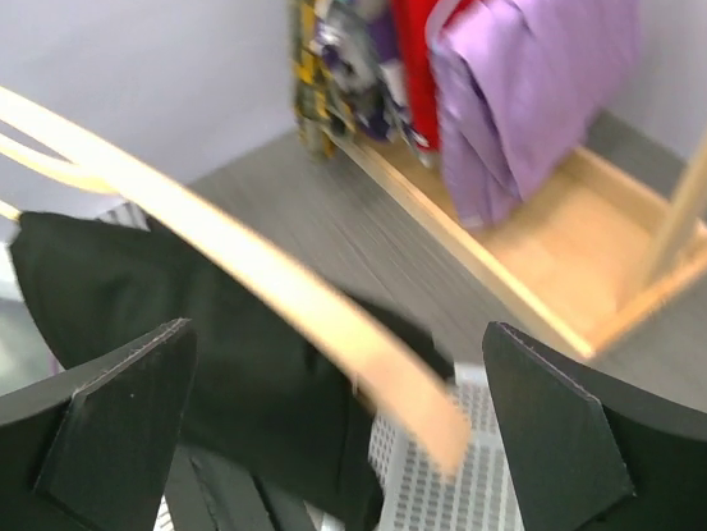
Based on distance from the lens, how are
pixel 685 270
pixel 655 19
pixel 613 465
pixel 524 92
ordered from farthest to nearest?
pixel 655 19, pixel 685 270, pixel 524 92, pixel 613 465

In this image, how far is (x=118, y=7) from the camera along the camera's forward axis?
2.235 feet

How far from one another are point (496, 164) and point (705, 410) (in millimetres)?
347

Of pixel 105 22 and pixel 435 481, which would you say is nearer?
pixel 435 481

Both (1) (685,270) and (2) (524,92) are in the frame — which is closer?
(2) (524,92)

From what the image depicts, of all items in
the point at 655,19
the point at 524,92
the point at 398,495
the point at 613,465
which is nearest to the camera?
the point at 613,465

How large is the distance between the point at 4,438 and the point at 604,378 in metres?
0.098

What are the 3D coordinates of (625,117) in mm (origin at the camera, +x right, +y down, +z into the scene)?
(423, -230, 778)

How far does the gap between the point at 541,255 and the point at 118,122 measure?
0.670 meters

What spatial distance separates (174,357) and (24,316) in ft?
2.691

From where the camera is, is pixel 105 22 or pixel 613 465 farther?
pixel 105 22

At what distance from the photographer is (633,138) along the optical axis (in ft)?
2.500

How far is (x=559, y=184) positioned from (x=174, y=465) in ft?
2.122

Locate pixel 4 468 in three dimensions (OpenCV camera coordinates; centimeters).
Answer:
(-4.8, 2.8, 6.7)

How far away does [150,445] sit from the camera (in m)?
0.114

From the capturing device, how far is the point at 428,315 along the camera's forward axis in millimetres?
661

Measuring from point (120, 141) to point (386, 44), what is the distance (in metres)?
0.492

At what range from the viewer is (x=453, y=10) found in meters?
0.468

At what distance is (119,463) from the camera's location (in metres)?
0.099

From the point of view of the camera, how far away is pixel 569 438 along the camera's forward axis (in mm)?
90

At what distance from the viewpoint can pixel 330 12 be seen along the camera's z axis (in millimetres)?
515

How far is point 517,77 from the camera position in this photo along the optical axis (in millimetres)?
468

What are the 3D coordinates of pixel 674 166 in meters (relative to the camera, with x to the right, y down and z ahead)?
(0.461, -0.141, 0.720)
